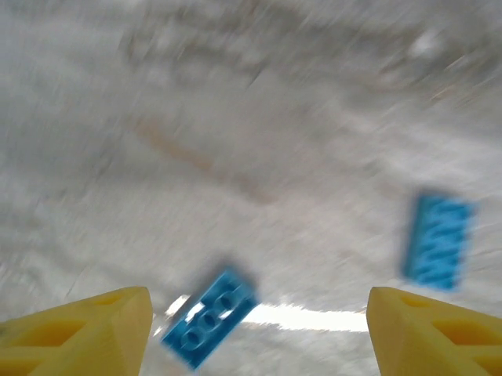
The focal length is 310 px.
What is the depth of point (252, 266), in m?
0.225
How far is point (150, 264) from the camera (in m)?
0.223
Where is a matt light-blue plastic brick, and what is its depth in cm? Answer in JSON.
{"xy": [227, 301], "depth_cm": 20.5}
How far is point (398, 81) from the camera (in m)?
0.228
